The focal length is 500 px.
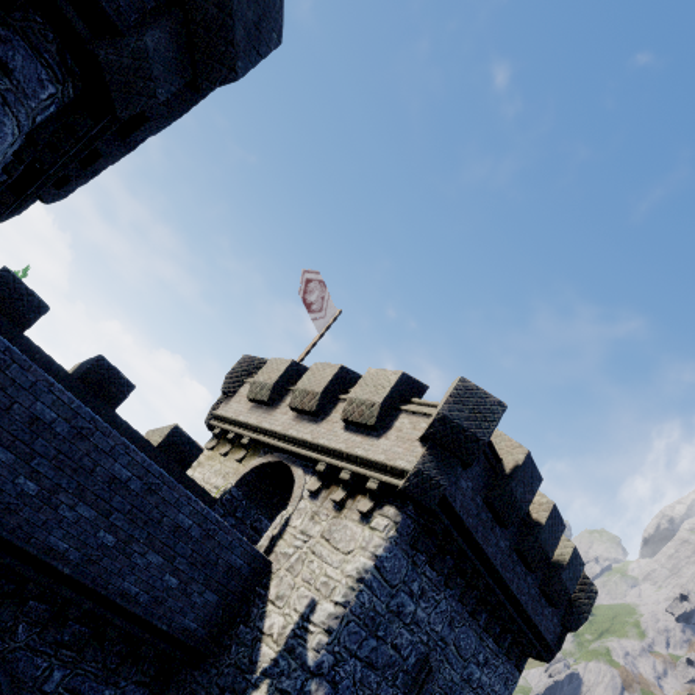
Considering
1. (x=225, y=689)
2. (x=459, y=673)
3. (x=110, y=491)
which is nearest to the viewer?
(x=110, y=491)

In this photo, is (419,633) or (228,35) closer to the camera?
(228,35)

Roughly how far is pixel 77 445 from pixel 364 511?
6.54m

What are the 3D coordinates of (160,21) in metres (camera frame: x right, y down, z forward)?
(-2.38, -4.05, 6.68)

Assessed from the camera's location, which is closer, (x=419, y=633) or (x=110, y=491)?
(x=110, y=491)

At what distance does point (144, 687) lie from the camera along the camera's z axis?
1050 centimetres

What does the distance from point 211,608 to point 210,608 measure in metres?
0.05

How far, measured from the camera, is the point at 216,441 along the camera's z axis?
17.9 meters

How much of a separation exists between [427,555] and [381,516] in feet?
5.45

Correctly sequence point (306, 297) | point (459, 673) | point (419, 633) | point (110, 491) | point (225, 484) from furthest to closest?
point (306, 297), point (225, 484), point (459, 673), point (419, 633), point (110, 491)

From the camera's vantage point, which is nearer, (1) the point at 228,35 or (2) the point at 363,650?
(1) the point at 228,35

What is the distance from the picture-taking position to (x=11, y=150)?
7395 mm

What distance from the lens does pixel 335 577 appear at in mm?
11048

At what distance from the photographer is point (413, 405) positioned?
13489mm

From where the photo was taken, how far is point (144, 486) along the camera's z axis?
32.8 ft

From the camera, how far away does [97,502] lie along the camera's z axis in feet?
30.7

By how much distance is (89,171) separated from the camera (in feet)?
42.5

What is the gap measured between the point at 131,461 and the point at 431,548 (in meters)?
7.47

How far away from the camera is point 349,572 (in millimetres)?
10955

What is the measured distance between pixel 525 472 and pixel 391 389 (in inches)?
163

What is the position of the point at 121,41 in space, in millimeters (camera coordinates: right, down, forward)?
(-2777, -3666, 6412)

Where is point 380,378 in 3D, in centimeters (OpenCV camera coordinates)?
(90, 99, 1418)

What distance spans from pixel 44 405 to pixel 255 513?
8.98 m
